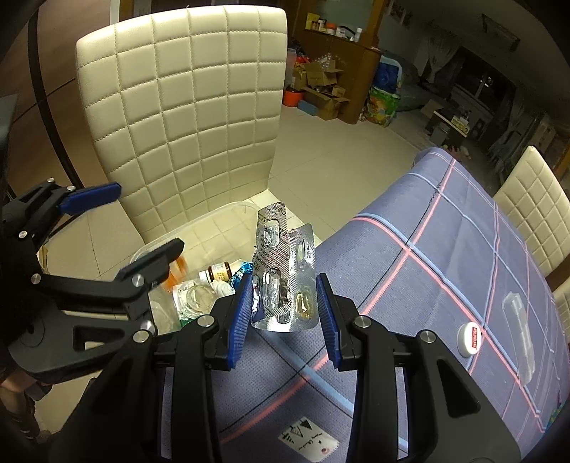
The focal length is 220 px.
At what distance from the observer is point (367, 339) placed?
6.6cm

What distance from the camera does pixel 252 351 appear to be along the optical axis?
0.451ft

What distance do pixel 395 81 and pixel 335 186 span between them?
5.806 feet

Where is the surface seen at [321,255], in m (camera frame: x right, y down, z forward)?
(0.035, 0.025, 0.204)

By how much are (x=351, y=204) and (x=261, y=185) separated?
0.880m

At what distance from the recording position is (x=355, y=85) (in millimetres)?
1717

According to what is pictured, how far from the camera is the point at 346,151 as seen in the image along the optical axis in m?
1.702

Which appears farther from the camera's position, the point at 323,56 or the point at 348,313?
the point at 323,56

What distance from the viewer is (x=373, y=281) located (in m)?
0.185

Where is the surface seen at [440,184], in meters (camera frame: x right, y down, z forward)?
(0.274, -0.078, 0.310)

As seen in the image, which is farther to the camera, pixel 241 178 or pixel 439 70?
pixel 439 70

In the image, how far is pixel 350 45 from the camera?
1461mm

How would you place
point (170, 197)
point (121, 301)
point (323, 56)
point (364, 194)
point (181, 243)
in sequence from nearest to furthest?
point (121, 301) < point (181, 243) < point (170, 197) < point (364, 194) < point (323, 56)

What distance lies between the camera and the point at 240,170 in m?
0.516

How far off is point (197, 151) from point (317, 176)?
114.4cm

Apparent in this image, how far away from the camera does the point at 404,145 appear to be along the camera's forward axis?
2055 mm

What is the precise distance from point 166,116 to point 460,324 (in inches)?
20.17
